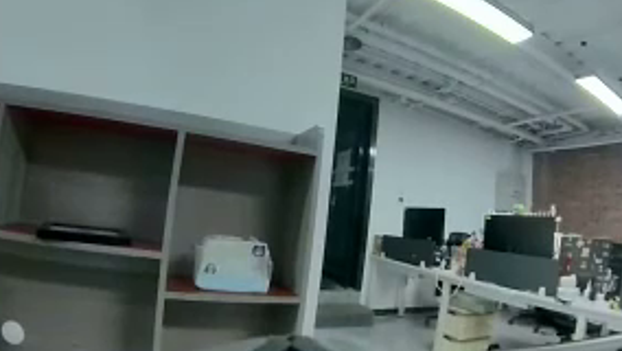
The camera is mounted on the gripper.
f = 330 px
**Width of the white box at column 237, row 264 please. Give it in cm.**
It's about 9.7 centimeters across.

